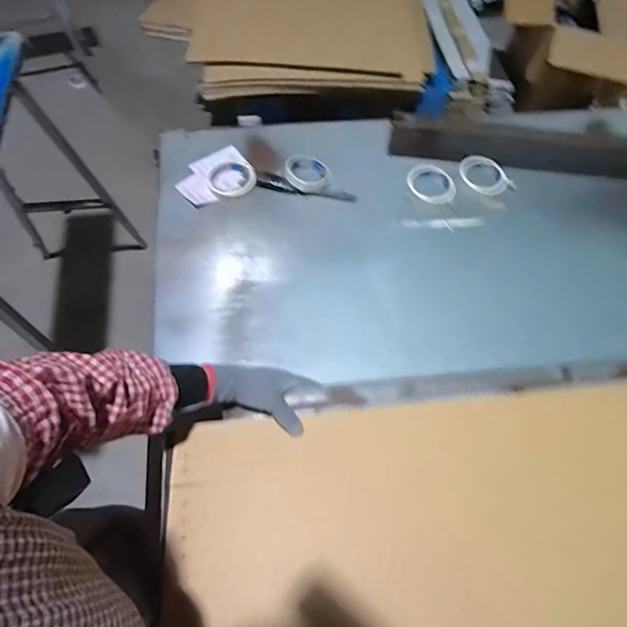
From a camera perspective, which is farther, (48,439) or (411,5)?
(411,5)

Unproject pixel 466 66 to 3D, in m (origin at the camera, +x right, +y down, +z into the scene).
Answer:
(0.731, -1.176, 2.077)

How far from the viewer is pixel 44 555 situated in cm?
22.3

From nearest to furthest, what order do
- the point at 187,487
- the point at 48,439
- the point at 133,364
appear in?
the point at 48,439 → the point at 133,364 → the point at 187,487

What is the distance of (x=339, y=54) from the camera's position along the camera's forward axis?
72.99 inches

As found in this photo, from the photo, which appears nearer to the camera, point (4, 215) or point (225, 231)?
point (225, 231)

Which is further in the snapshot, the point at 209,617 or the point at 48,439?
the point at 209,617

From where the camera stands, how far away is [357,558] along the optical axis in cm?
50.3

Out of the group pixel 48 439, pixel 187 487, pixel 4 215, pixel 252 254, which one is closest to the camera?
pixel 48 439

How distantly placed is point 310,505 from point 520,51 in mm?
2296

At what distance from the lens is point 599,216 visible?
2.707 ft

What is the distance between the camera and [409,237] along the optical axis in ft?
2.685

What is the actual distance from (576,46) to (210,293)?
183.3 cm

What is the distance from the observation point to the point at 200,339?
0.722 metres

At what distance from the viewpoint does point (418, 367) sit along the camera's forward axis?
69.4cm

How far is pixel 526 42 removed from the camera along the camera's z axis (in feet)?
6.536

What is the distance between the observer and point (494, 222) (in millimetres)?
826

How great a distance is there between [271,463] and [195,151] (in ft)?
2.200

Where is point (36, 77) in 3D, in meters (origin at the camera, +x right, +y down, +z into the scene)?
(-1.448, -1.235, 2.279)

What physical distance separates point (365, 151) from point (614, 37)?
1.589 metres

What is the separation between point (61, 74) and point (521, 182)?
248.1 cm

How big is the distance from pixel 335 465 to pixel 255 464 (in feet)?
0.333

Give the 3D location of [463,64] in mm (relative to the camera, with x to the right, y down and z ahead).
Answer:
(710, -1179, 2061)
